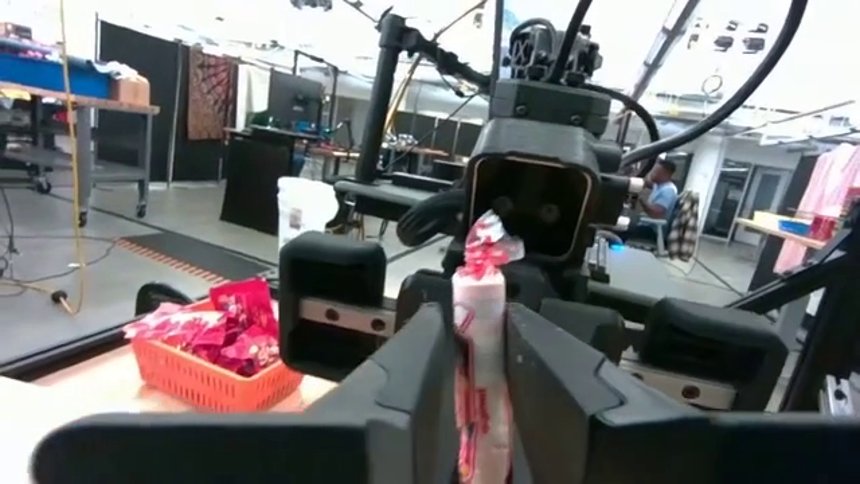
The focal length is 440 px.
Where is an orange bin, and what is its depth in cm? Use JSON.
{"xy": [186, 377], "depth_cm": 38.6}
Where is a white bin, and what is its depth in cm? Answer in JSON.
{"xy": [305, 195], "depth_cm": 361.6}
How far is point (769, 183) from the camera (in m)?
4.377
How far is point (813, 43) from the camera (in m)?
3.615
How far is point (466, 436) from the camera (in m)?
0.103
